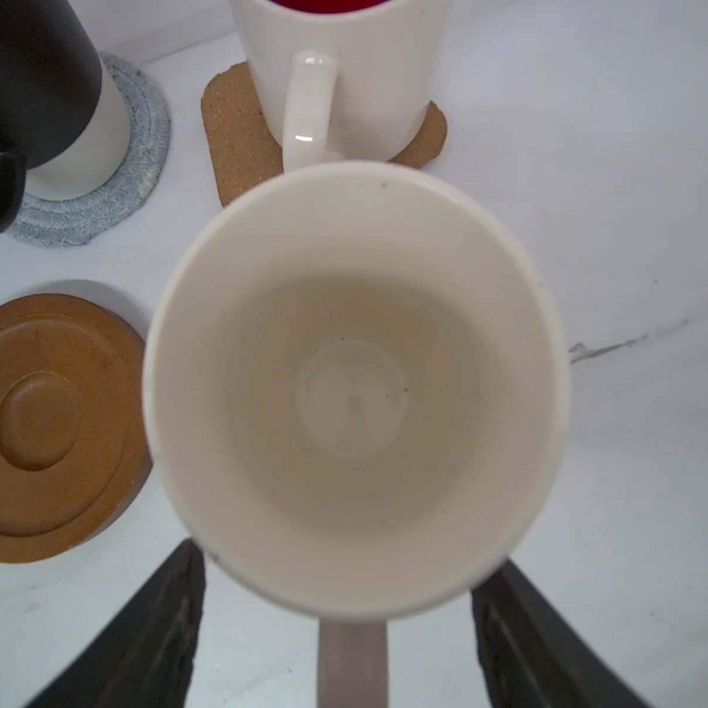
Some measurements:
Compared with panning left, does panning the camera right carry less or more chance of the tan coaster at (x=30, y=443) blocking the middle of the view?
less
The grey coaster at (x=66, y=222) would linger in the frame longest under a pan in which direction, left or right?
left
